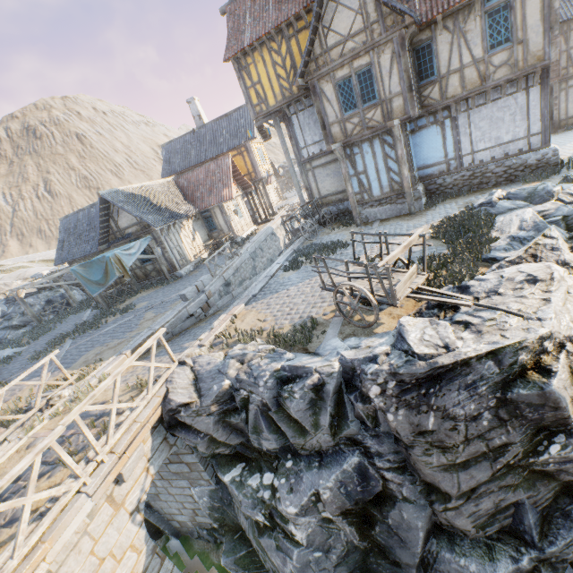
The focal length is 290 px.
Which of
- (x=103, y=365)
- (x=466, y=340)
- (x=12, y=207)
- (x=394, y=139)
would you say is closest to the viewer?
(x=466, y=340)

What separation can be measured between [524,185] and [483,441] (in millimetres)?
11520

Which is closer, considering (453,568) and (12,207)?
(453,568)

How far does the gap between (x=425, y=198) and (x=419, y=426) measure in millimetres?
12603

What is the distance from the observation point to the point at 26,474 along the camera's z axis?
19.9 ft

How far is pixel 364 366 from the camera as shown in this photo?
17.5 ft

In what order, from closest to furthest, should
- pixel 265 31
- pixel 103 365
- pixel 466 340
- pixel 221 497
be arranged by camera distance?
1. pixel 466 340
2. pixel 221 497
3. pixel 103 365
4. pixel 265 31

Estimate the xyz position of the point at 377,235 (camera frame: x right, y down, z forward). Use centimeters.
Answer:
(223, -126, 702)

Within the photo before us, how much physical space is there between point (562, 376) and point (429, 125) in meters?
12.6

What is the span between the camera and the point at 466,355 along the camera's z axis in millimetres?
4688

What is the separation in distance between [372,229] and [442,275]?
659 cm

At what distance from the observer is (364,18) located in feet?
36.6

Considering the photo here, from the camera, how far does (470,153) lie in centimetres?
1304

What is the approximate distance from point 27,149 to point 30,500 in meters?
107

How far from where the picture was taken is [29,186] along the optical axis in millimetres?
70312

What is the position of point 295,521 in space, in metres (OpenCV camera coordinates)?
(0.18, 4.85, 5.92)

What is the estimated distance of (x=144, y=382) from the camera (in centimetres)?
765

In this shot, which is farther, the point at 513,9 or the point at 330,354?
the point at 513,9

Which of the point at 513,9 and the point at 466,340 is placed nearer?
the point at 466,340

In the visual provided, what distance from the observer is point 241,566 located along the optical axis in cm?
771

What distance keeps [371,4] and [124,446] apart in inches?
637

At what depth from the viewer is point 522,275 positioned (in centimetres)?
544

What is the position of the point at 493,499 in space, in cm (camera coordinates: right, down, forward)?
(390, 400, 539)
